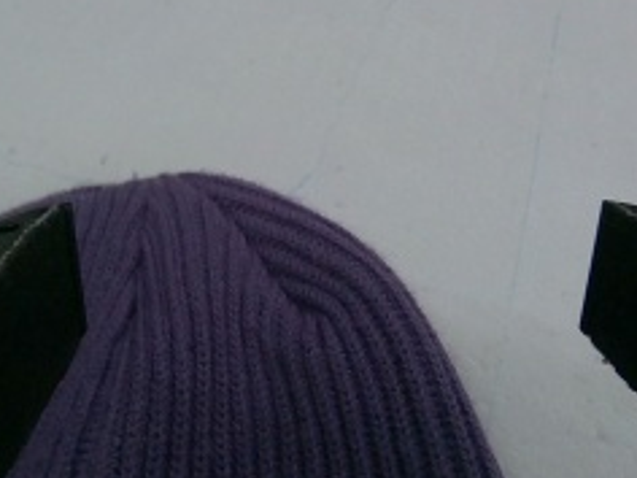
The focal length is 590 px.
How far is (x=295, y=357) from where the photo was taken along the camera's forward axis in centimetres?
14.9

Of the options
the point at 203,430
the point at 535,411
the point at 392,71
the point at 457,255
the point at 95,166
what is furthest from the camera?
the point at 392,71

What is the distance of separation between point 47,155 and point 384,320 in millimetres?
145

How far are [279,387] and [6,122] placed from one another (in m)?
0.162

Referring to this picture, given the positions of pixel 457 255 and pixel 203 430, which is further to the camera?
pixel 457 255

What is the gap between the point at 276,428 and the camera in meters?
0.142

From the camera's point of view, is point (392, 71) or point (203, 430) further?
point (392, 71)

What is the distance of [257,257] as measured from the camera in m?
0.166

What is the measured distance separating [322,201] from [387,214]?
2.2cm

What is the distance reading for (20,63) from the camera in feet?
0.803

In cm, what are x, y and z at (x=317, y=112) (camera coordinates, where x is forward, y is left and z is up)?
(22.5, 0.1, 4.9)

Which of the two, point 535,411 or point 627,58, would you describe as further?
point 627,58

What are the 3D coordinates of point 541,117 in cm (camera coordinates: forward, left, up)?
(22.3, -8.2, 4.5)

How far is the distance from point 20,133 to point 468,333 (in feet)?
0.591

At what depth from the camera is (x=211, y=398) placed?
14.4 centimetres

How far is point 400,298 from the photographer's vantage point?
6.11 inches

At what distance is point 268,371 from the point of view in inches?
5.81

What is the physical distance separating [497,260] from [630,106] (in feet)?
0.301

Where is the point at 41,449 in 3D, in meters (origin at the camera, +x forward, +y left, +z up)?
(0.129, 0.062, -0.047)

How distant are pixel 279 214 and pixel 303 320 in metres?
0.034

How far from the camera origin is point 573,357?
17.0 cm

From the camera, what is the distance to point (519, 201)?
201 mm

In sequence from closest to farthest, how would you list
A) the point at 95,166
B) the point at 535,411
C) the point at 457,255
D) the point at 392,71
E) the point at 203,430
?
the point at 203,430, the point at 535,411, the point at 457,255, the point at 95,166, the point at 392,71
